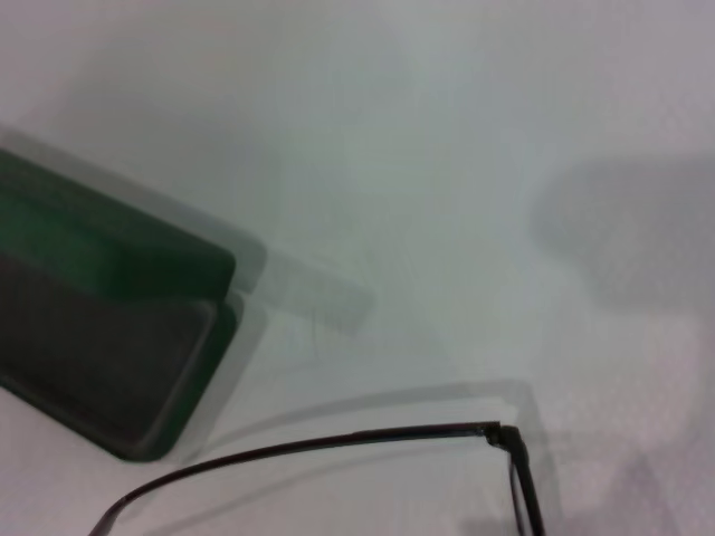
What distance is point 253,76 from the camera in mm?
287

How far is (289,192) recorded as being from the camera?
26.5cm

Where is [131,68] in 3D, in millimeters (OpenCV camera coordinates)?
(-104, -90, 303)

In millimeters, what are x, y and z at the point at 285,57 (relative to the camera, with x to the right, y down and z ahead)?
(-33, -89, 286)

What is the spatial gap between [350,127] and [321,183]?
0.025 m

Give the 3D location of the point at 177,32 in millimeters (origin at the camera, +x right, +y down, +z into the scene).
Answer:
(-84, -106, 305)

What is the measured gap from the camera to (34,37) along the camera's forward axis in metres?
0.323

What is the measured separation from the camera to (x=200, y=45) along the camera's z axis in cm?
30.0

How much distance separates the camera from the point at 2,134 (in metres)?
0.301

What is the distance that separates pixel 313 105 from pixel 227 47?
2.10 inches

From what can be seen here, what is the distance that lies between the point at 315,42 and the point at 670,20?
0.136 m

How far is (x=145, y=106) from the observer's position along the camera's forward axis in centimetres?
29.4

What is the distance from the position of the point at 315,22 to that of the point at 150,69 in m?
0.077

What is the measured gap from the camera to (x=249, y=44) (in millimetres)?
293

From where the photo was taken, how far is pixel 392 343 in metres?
0.237

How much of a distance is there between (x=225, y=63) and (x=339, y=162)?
0.074m

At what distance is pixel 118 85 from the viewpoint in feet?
0.988
